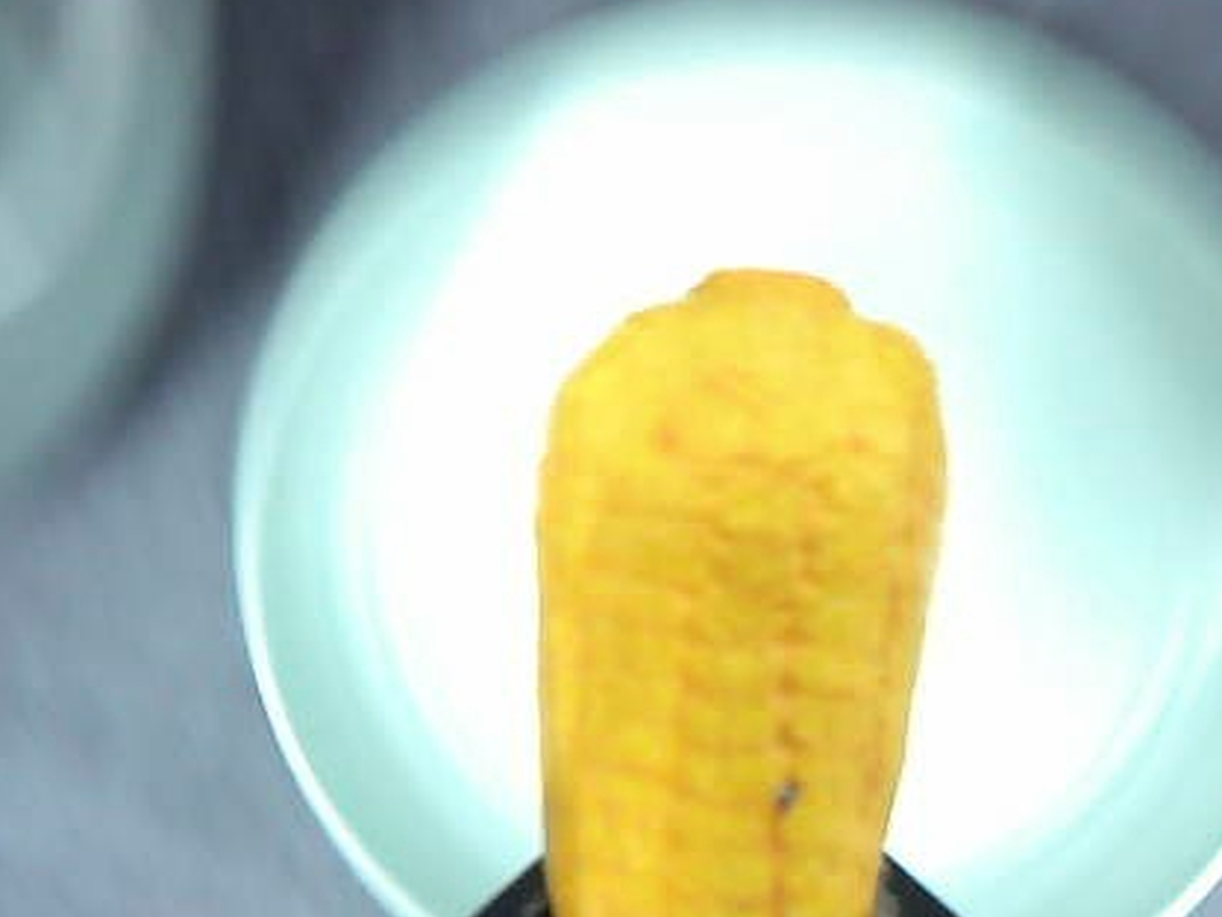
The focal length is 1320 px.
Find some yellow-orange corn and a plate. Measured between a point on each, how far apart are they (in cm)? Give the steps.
Yellow-orange corn: pixel (744, 451), depth: about 10.0 cm
Plate: pixel (1138, 624), depth: about 26.5 cm
Gap across the image: about 8.3 cm
Depth gap = 26.5 - 10.0 = 16.5 cm
Total distance = sqrt(gap across the image^2 + depth gap^2) = sqrt(8.3^2 + 16.5^2) = 18.5 cm
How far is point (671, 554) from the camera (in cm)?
10.1
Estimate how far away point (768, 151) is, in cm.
23.7
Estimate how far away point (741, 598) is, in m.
0.101
